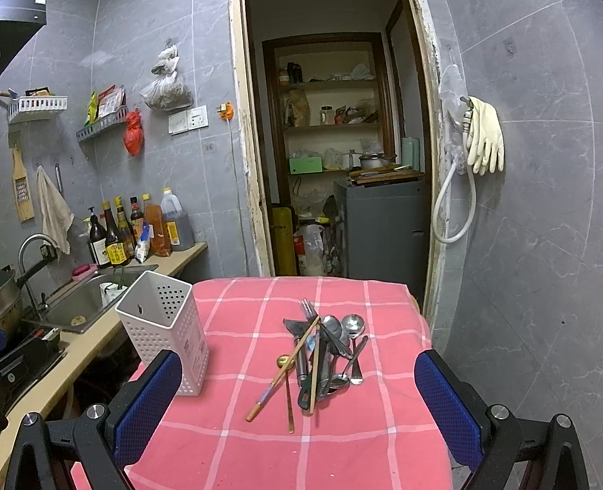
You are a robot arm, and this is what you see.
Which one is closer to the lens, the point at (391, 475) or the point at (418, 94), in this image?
Should be the point at (391, 475).
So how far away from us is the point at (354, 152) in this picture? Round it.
That's 211 centimetres.
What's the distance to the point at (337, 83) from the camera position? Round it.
Around 192 centimetres.
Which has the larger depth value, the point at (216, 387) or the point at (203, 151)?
The point at (203, 151) is farther.
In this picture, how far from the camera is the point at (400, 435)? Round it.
Depth: 25 centimetres.
